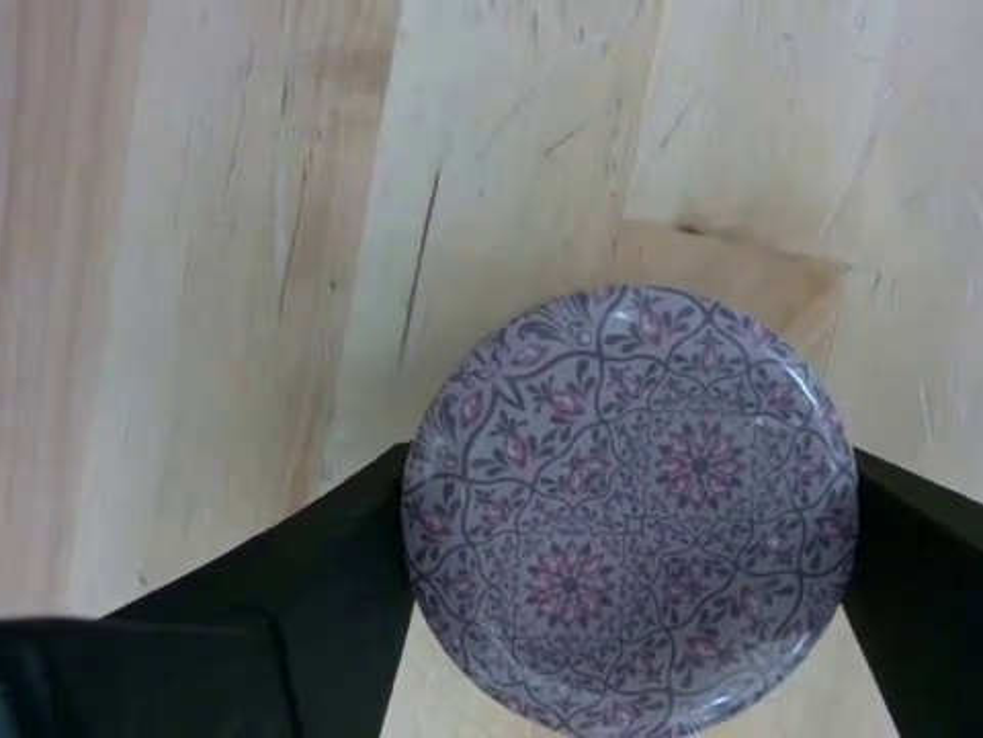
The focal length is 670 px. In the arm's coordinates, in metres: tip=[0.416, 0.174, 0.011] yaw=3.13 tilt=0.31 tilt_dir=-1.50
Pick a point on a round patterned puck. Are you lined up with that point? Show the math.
Round patterned puck: at (629, 503)
Where the gripper would land: (636, 483)
Gap right in the image ≈ -0.002 m
Gap up in the image ≈ 0.003 m
Image right, in the arm's axes = (cos(yaw), sin(yaw)) = (cos(3.13), sin(3.13)) = (-1.000, 0.012)
Image up, in the arm's axes = (-sin(yaw), cos(yaw)) = (-0.012, -1.000)
Move = gap right × image right + gap up × image up = -0.002 × (-1.000, 0.012) + 0.003 × (-0.012, -1.000) = (0.002, -0.003) m
Goal = tip + move = (0.416, 0.174) + (0.002, -0.003) = (0.418, 0.171) m
Distance to move = √(0.002² + (-0.003)²) = 0.004 m
Lined up (within 0.02 m)? 0.004 < 0.02, so yes
